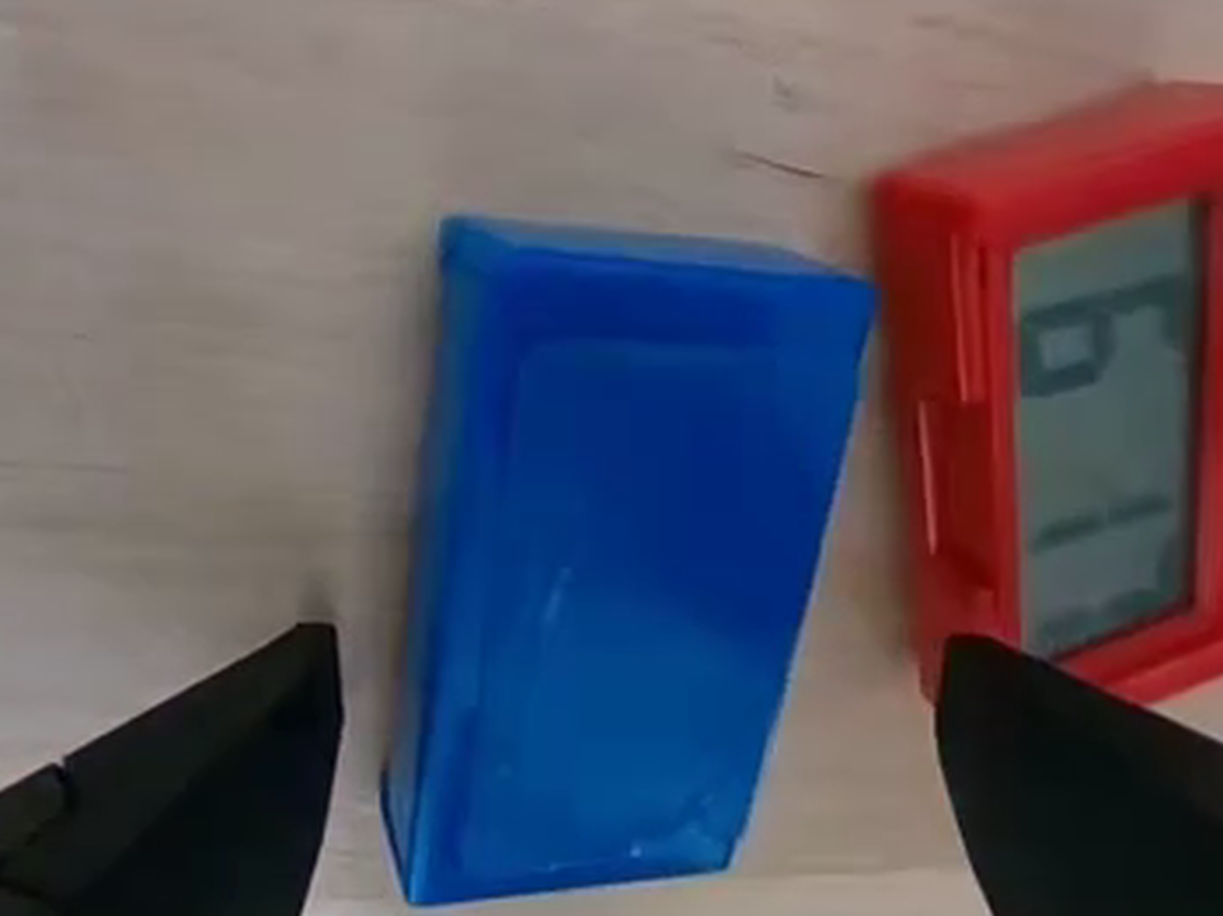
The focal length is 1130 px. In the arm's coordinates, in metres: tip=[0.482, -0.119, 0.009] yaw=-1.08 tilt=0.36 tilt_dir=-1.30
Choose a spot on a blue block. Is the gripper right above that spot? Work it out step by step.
Blue block: at (604, 555)
Spot straight below the gripper: (633, 678)
Gap right in the image ≈ -0.007 m
Gap up in the image ≈ 0.017 m
Image right, in the arm's axes = (cos(yaw), sin(yaw)) = (cos(-1.08), sin(-1.08)) = (0.471, -0.882)
Image up, in the arm's axes = (-sin(yaw), cos(yaw)) = (0.882, 0.471)
Move = gap right × image right + gap up × image up = -0.007 × (0.471, -0.882) + 0.017 × (0.882, 0.471) = (0.012, 0.014) m
Goal = tip + move = (0.482, -0.119) + (0.012, 0.014) = (0.494, -0.105) m
Length of the move = √(0.012² + 0.014²) = 0.018 m
Lined up (within 0.02 m)? 0.018 < 0.02, so yes
